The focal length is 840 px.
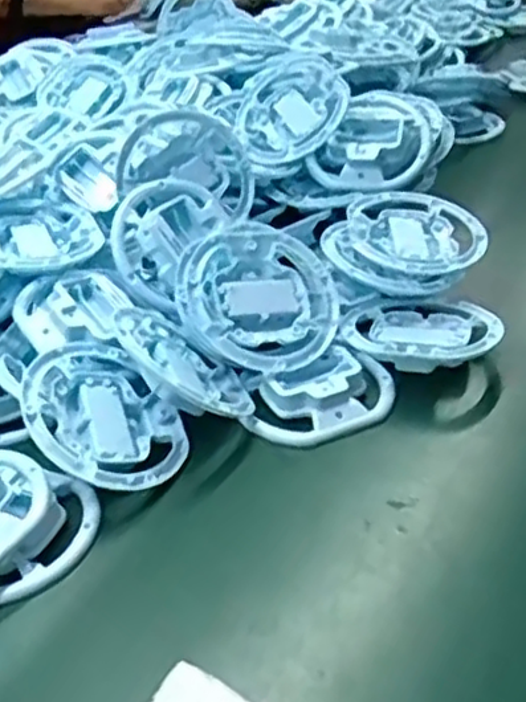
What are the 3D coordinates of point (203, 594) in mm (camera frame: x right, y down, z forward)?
(-31, 125, 434)

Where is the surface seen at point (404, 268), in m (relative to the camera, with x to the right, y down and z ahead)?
(0.102, -0.060, 0.606)

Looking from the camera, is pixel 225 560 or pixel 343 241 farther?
pixel 343 241

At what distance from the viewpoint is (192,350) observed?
0.578m

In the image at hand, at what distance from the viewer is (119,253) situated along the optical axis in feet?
1.985

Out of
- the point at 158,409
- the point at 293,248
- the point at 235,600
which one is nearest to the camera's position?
the point at 235,600

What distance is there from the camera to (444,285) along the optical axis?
60.7 centimetres

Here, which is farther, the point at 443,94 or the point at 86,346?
the point at 443,94

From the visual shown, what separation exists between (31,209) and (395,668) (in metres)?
0.433

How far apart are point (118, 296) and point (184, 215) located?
8.4 cm

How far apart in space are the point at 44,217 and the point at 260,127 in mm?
223

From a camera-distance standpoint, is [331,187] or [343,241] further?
[331,187]

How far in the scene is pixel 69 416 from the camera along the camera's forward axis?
50.5 cm

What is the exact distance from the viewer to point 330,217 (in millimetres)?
713

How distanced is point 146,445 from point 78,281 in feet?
0.452

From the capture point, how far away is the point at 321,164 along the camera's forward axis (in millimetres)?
715

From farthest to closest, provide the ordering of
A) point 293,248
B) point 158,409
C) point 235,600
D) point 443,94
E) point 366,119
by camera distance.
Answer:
point 443,94
point 366,119
point 293,248
point 158,409
point 235,600

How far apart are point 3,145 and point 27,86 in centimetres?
13.0

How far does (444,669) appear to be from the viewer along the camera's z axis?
0.395m

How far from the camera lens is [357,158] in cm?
69.5

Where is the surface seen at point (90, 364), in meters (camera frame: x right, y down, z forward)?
(-0.111, 0.009, 0.537)

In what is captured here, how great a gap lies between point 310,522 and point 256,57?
1.761 feet

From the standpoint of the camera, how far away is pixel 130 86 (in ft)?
3.128
